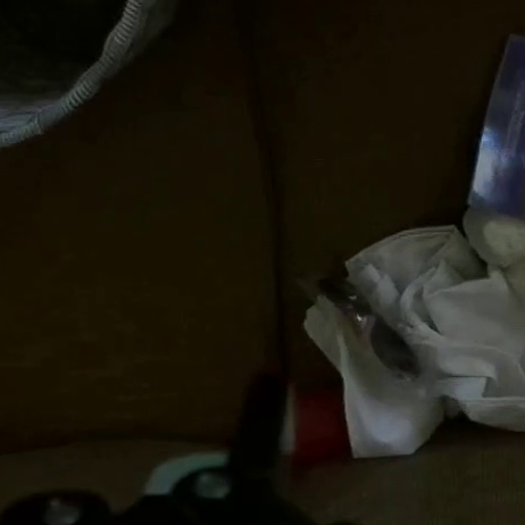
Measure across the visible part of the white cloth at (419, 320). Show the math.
Real size: about 18.3 cm
Edge pixels: (403, 232), (439, 422)
Size in the image = sqrt((439 - 403)^2 + (422 - 232)^2) = 193 px
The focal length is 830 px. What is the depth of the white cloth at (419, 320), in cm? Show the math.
Distance = focal length * real size / size in the image = 830 * 18.3 / 193 = 78.7 cm
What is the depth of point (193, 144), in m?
0.781
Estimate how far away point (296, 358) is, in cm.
86.0
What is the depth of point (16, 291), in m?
0.850
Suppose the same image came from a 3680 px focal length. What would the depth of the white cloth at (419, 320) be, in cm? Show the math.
Distance = focal length * real size / size in the image = 3680 * 18.3 / 193 = 348.9 cm
